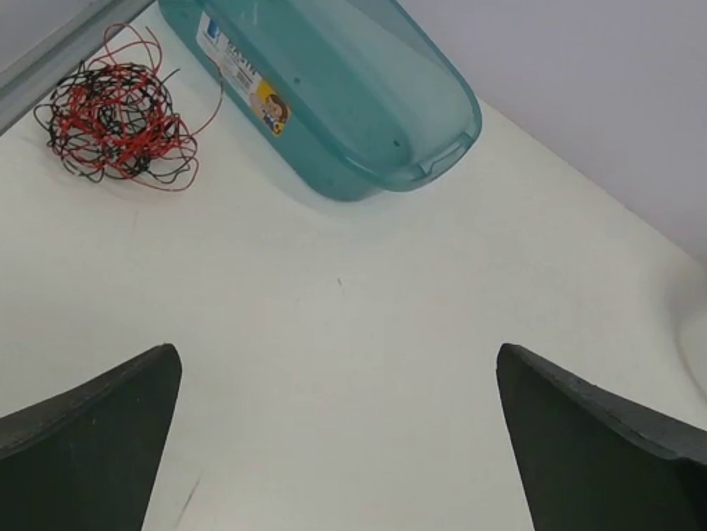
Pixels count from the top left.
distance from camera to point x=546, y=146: 33.3 inches
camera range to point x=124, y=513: 4.3 inches
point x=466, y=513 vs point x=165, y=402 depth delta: 12.7 inches
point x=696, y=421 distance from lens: 27.2 inches
